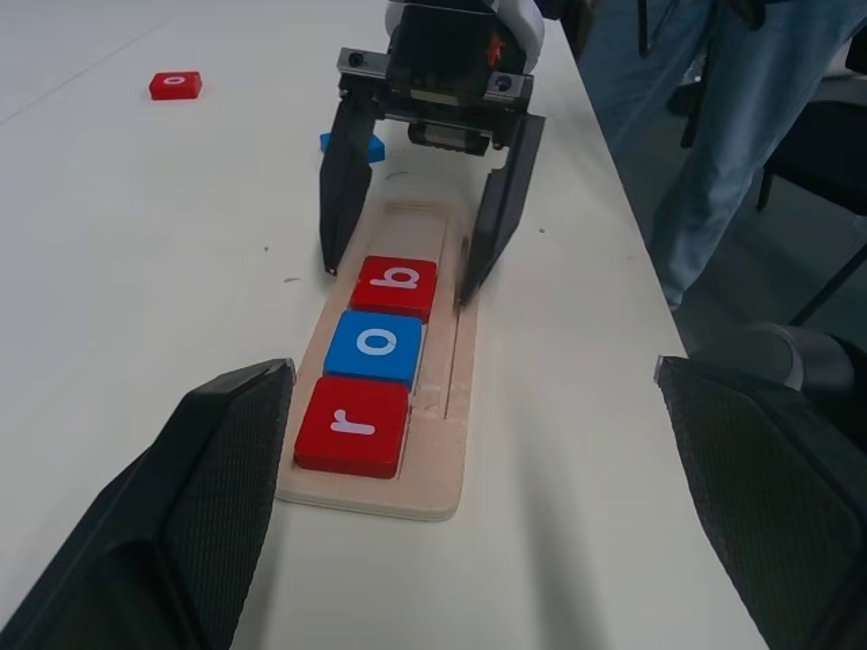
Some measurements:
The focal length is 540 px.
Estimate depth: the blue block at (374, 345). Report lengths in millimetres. 191 mm
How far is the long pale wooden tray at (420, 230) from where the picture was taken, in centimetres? 26.1 cm
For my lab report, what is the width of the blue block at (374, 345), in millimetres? 31 mm
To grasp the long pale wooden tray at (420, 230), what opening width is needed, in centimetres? 6.2 cm
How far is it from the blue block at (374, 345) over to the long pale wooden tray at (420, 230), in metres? 0.090 m
